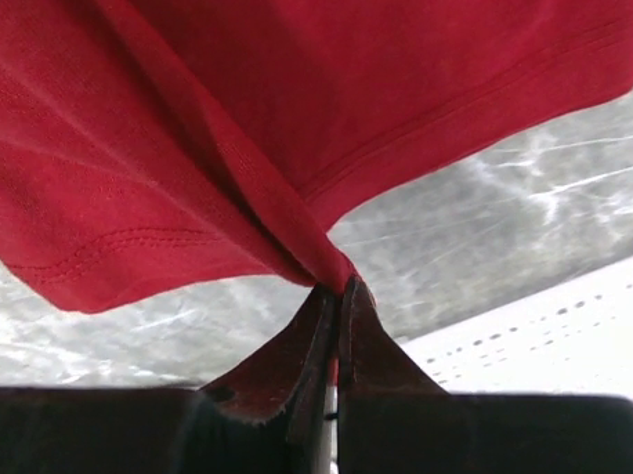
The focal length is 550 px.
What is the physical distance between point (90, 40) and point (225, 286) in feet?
0.390

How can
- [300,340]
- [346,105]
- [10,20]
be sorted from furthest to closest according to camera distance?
[346,105] > [10,20] > [300,340]

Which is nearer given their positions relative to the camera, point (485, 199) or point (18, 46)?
point (18, 46)

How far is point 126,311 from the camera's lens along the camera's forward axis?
0.228 m

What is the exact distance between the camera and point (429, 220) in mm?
216

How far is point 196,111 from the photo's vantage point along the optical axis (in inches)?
5.63

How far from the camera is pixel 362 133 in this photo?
0.174 meters

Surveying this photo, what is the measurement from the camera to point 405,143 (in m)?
0.178

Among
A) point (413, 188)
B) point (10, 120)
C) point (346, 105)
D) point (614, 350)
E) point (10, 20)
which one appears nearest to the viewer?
point (10, 20)

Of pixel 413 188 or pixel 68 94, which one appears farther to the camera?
pixel 413 188

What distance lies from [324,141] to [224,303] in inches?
3.69

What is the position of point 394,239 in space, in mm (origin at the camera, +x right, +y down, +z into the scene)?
(32, 1, 222)

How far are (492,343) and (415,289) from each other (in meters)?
0.077

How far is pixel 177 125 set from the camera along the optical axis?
145 mm

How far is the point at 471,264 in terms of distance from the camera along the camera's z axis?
24.5 cm

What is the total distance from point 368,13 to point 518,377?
27.2 cm

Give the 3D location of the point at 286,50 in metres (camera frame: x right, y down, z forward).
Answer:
(-0.008, -0.052, 0.151)

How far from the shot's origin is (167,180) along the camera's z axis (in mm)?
149

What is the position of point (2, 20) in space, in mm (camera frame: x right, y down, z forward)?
(-68, -47, 121)

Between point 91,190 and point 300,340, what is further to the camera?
point 91,190

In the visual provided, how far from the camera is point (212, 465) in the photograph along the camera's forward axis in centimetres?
4.0

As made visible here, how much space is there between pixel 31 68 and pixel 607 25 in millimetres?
157
